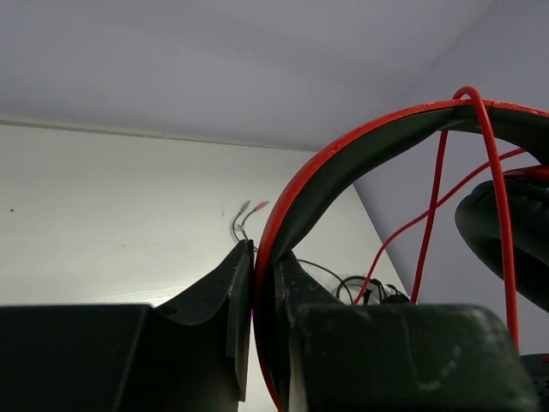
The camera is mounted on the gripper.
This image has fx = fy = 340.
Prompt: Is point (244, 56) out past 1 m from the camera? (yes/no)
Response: No

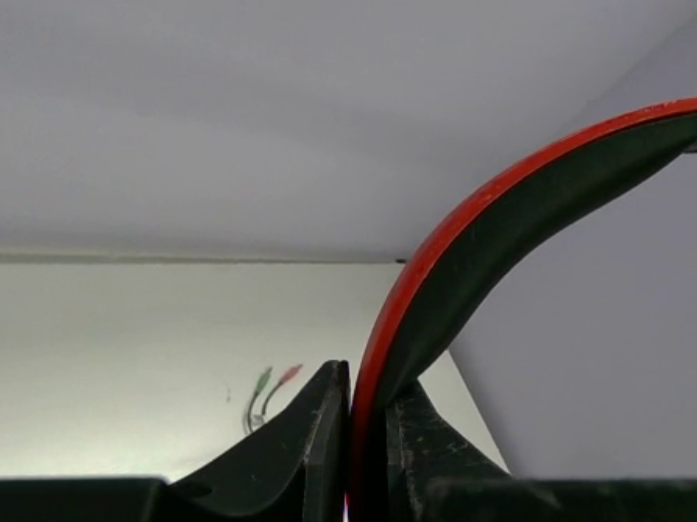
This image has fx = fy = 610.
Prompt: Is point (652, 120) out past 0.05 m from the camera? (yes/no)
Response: Yes

